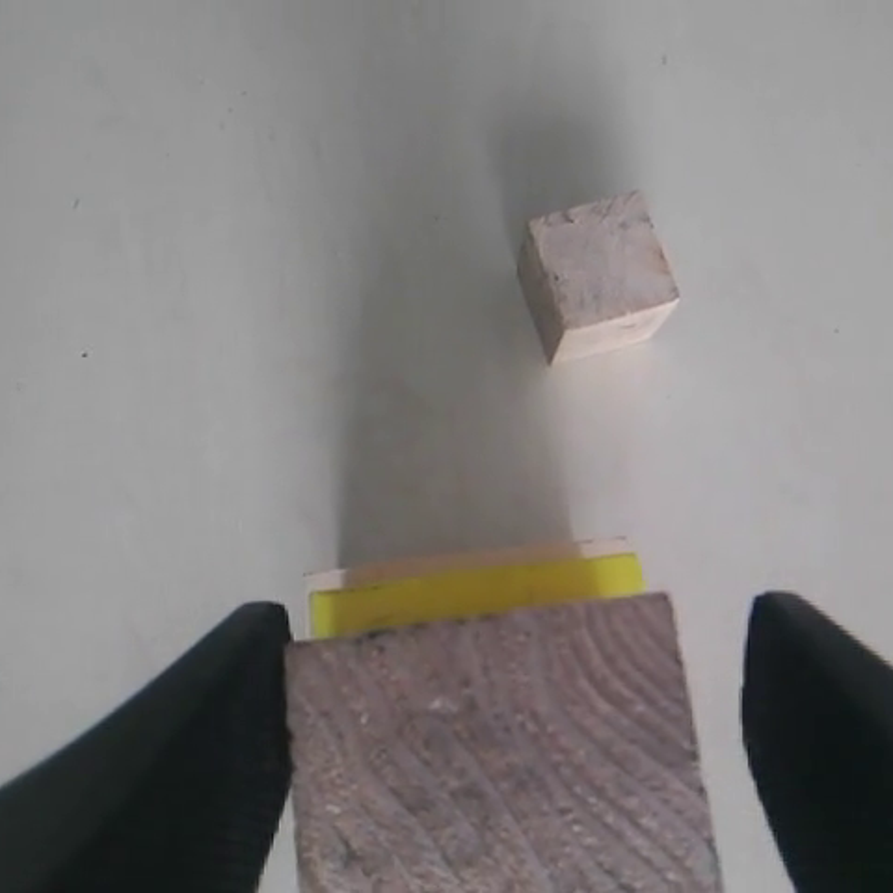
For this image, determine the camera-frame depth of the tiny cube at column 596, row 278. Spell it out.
Twenty-nine centimetres
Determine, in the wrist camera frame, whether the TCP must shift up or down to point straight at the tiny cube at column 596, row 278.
Up
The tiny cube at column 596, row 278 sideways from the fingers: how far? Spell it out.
Right: three centimetres
